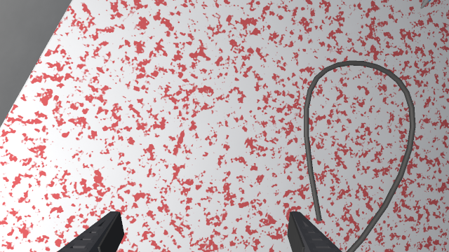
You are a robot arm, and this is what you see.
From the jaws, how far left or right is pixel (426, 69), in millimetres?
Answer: The off-center distance of pixel (426, 69) from the gripper centerline is 189 millimetres right.
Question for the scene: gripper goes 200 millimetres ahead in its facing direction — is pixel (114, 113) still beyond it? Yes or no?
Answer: no
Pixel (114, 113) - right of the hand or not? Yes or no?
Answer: no
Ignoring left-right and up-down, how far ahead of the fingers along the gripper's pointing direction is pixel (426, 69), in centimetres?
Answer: The remaining forward travel before the fingers are even with pixel (426, 69) is 11.7 centimetres.
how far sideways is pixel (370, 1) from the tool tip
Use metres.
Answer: Lining my fingers up with pixel (370, 1) takes a sideways move of 0.135 metres right.
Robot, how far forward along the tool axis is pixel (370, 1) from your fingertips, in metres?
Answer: The forward distance from the fingertips along the gripper's pointing direction to pixel (370, 1) is 0.129 metres.
